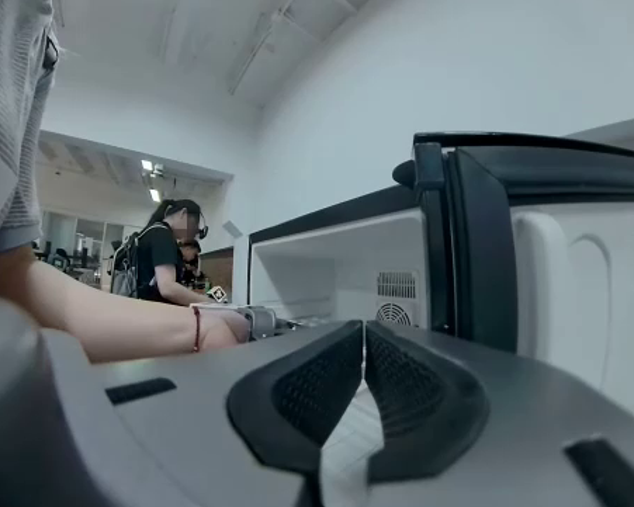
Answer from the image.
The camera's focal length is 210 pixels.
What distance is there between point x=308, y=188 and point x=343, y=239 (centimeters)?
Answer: 104.1 cm.
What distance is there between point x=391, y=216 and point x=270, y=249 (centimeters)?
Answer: 28.5 cm.
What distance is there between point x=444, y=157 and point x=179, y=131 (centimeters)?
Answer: 250.2 cm.
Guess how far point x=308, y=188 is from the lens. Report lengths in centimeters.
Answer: 122.6 cm.
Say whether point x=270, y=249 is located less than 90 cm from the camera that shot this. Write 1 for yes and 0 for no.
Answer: 1
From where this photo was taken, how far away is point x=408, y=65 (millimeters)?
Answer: 641 mm.
